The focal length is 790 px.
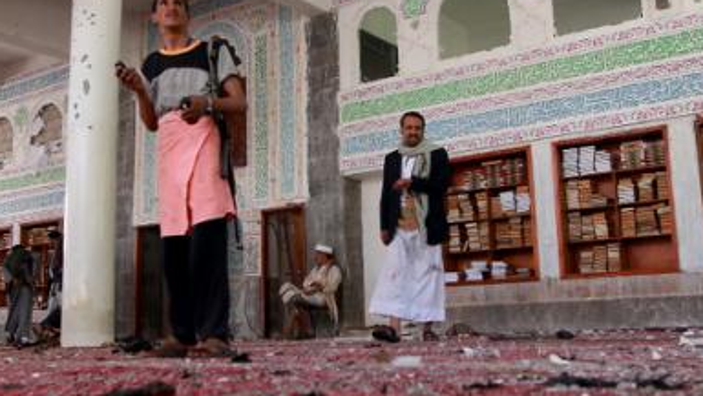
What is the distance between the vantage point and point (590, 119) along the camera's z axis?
723 cm

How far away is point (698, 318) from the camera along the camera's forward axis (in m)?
6.49

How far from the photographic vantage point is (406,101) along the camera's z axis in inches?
326

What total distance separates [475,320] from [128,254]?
4802 mm

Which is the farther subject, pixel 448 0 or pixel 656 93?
pixel 448 0

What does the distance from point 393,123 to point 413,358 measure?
5.73 metres

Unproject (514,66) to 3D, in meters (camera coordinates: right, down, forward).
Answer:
(1.59, -1.29, 7.68)

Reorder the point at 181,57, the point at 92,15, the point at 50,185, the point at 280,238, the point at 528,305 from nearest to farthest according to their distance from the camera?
the point at 181,57 < the point at 92,15 < the point at 528,305 < the point at 280,238 < the point at 50,185

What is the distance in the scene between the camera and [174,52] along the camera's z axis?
3.35 metres

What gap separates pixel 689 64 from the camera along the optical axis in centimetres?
679

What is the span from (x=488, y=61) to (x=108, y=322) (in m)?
4.33

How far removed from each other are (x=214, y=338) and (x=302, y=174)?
5.84m

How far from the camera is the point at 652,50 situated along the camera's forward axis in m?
6.96

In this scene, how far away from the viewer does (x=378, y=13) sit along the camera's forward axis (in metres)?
9.35

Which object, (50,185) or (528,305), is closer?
(528,305)

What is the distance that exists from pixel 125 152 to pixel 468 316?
17.3ft

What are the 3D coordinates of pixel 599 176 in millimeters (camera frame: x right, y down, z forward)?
(2321, -206, 7346)

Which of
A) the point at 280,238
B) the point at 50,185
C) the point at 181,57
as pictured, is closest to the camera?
the point at 181,57

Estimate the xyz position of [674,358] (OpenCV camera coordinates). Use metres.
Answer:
(1.00, 0.49, 2.44)

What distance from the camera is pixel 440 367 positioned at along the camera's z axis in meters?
2.31

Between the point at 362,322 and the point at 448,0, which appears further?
the point at 448,0

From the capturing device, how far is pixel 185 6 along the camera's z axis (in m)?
3.38

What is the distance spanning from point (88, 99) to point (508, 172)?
399 centimetres
